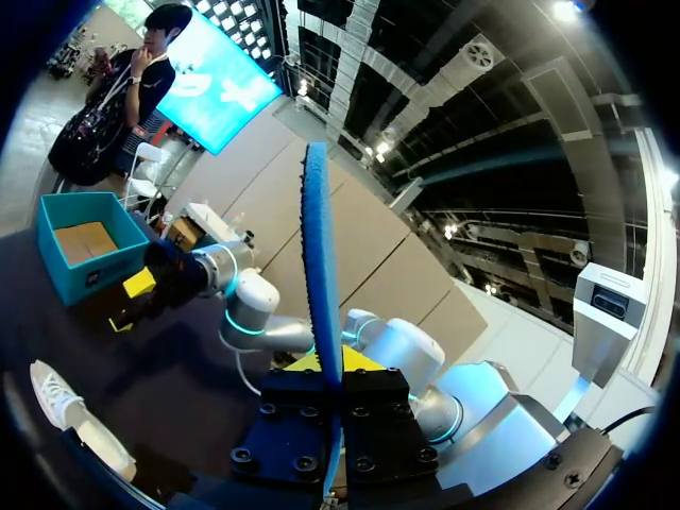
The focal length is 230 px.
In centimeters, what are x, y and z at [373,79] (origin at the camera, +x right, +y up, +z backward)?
(89.9, 460.6, -428.9)

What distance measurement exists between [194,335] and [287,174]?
194.0 centimetres

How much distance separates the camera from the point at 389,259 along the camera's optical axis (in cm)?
210.6

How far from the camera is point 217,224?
178.2 cm

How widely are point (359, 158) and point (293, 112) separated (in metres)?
3.185

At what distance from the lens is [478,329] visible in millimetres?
2272

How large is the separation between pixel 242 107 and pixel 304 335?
143.2 centimetres

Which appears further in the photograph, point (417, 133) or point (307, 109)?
point (307, 109)

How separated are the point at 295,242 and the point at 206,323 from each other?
149.8 cm

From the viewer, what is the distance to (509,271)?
19.976 feet

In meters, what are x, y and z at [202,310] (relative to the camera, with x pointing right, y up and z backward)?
(-0.546, -0.203, -0.771)

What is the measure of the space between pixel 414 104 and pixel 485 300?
4.233 m

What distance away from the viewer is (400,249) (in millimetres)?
2091

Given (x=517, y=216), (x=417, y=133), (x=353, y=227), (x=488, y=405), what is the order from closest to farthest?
(x=488, y=405) < (x=353, y=227) < (x=517, y=216) < (x=417, y=133)

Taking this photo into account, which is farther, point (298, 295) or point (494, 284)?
point (494, 284)

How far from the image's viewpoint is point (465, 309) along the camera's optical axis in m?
2.235

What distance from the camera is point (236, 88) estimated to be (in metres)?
1.013

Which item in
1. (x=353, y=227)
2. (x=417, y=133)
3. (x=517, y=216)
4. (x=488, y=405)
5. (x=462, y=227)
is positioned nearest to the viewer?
(x=488, y=405)

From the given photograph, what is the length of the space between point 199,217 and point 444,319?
264.3cm

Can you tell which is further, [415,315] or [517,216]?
[517,216]

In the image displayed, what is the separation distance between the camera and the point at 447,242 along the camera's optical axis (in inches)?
307.75

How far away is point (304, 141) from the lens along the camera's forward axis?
2.179 meters

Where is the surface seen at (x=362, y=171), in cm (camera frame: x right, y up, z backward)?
(90.5, 324.7, -774.9)
